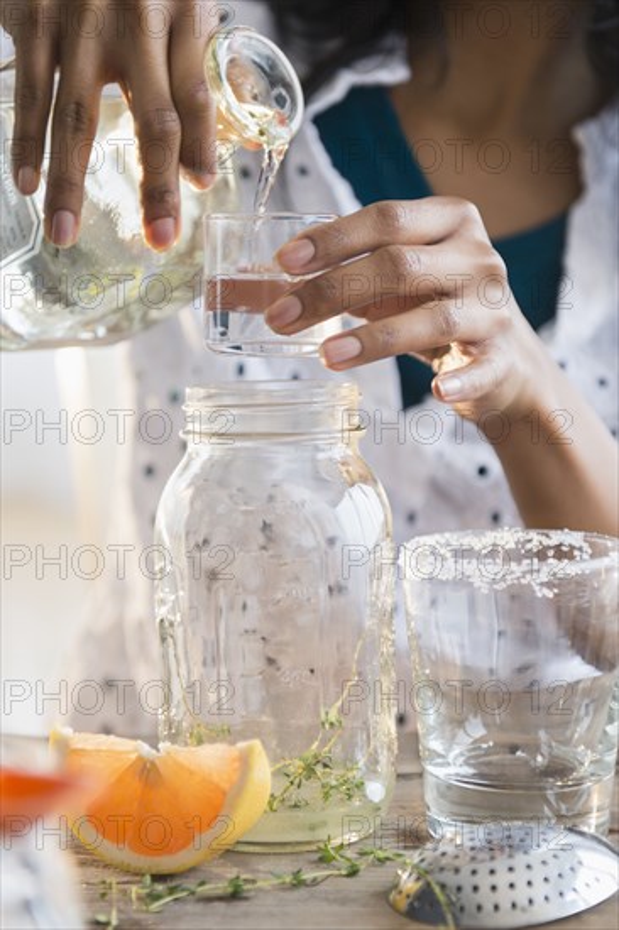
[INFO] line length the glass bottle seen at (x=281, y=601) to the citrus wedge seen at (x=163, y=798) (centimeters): 9.7
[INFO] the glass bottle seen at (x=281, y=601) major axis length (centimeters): 17.2
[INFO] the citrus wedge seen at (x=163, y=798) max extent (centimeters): 6.9
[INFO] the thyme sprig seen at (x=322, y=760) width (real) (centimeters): 3.0
